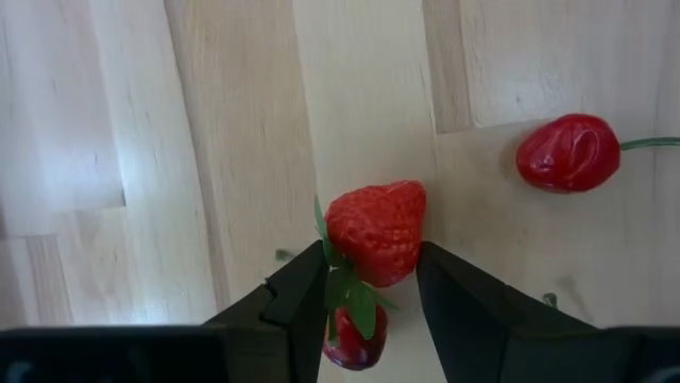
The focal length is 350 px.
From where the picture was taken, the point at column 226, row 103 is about 13.2 cm away.
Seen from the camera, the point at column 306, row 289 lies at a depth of 7.2 cm.
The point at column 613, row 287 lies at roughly 10.7 cm from the camera.
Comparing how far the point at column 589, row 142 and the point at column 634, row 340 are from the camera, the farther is the point at column 589, row 142.
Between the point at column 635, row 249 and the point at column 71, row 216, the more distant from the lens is the point at column 71, row 216.
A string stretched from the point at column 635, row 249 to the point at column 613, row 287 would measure 1.4 cm.
